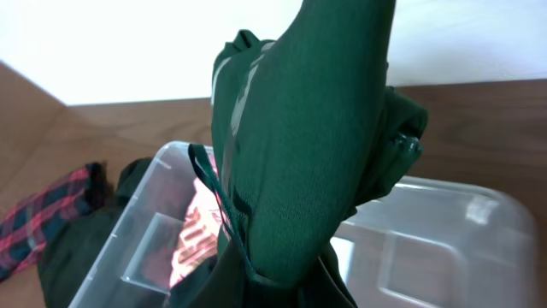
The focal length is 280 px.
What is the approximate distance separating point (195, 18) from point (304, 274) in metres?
0.452

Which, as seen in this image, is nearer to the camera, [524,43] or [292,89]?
[292,89]

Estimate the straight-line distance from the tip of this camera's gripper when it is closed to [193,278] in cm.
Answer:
28.0

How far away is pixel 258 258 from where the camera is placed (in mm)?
66

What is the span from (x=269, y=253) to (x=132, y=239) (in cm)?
34.3

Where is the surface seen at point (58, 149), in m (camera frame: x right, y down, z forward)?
(-0.589, -0.010, 0.761)

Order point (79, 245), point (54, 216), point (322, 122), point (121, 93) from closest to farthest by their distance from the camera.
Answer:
1. point (322, 122)
2. point (79, 245)
3. point (54, 216)
4. point (121, 93)

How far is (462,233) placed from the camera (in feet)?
1.020

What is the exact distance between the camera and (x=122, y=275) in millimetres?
338

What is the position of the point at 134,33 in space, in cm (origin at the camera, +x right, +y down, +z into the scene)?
(-24.7, -21.5, 49.8)

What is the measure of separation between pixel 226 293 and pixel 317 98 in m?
0.045

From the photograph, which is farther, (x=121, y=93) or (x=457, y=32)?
(x=121, y=93)

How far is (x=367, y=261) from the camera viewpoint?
1.093ft

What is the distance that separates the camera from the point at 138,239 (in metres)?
0.354

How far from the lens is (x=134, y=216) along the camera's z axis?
34.8 centimetres

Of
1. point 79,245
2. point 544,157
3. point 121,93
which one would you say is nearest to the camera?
point 544,157

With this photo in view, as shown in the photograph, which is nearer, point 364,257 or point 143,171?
point 364,257

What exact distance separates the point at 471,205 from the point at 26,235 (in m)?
0.723

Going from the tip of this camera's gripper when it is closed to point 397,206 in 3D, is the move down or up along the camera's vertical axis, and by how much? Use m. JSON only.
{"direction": "down", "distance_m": 0.027}

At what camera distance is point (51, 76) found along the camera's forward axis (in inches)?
28.95

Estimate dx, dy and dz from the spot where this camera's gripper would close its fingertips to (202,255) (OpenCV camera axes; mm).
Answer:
(-88, 98, 265)

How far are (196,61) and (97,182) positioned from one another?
1.083ft

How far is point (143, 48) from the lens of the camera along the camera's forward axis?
1.733ft

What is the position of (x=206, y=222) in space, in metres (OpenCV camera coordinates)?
(-0.090, 0.097, 0.385)

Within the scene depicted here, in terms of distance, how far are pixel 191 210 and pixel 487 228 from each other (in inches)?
14.07

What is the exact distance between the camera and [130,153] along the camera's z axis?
0.627 metres

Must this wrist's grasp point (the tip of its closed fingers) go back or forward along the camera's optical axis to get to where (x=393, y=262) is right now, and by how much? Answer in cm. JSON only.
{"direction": "forward", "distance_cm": 22.9}
